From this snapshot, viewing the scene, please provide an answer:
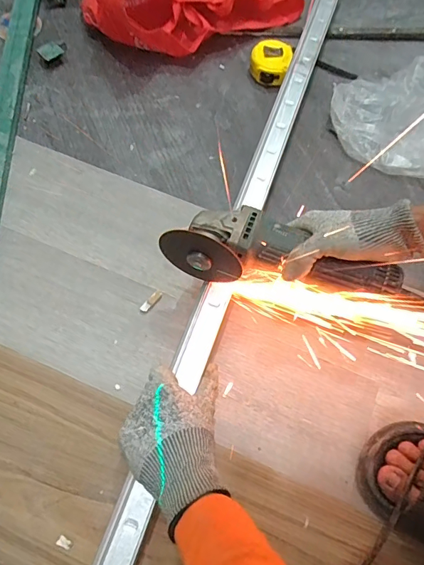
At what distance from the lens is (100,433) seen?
516mm

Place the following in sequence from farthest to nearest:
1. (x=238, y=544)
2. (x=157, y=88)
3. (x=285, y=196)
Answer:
(x=157, y=88) → (x=285, y=196) → (x=238, y=544)

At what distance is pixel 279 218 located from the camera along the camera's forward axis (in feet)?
2.139

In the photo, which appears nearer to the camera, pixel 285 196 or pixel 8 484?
pixel 8 484

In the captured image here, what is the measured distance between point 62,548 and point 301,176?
1.978 ft

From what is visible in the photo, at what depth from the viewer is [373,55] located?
2.649ft

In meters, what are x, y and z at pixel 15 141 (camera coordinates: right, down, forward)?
(-0.321, -0.229, 0.686)

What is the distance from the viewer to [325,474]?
509 mm

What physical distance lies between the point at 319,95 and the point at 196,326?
50.0cm

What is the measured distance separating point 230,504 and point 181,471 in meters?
0.060

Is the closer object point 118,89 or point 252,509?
point 252,509

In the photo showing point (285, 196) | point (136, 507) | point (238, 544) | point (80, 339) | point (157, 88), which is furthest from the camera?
point (157, 88)

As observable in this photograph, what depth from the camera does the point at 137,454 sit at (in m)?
0.426

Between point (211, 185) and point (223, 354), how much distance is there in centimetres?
27.1

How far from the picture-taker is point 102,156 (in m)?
0.681

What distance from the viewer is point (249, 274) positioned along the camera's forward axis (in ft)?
1.695

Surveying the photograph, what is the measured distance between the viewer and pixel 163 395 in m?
0.440

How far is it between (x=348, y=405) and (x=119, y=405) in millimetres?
293

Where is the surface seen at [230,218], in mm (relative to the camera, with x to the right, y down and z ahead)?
(21, -73, 479)

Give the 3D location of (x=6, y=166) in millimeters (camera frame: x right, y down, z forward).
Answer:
(-319, -181, 654)

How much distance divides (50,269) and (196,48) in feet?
1.548

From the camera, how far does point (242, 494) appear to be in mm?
494

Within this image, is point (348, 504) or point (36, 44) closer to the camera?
point (348, 504)
